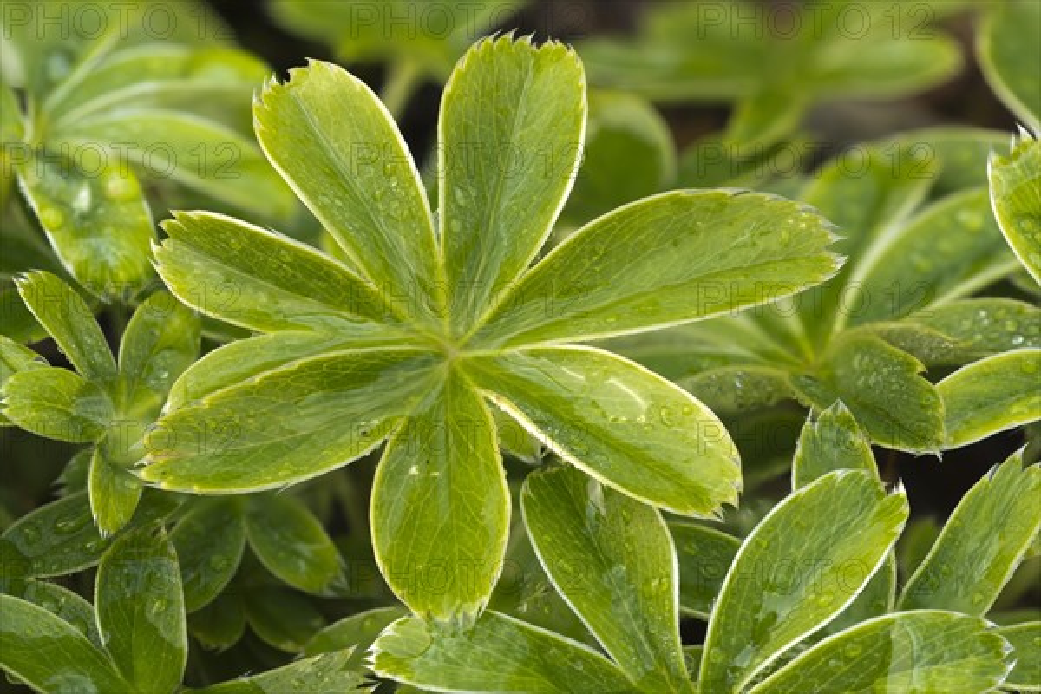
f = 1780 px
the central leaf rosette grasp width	4 cm
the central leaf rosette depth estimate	12 cm
